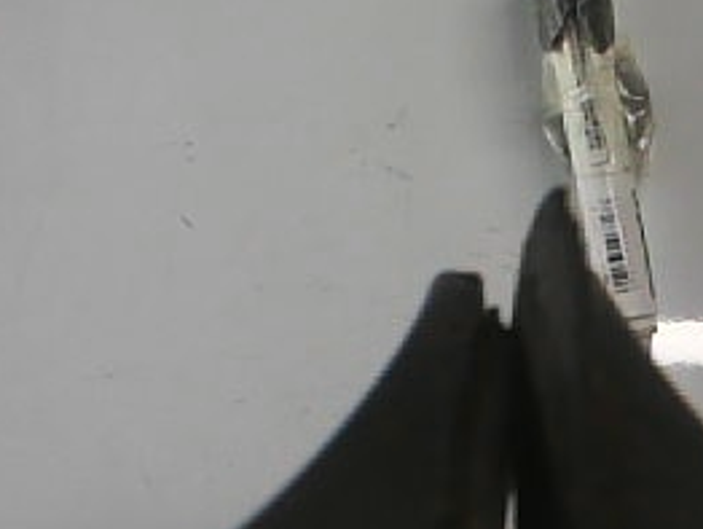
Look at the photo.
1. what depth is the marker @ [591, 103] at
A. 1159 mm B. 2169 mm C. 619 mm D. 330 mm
D
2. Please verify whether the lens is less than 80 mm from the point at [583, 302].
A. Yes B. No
B
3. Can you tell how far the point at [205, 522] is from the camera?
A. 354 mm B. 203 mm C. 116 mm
A
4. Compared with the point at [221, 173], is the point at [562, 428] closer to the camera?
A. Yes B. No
A
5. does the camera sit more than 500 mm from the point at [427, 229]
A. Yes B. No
B
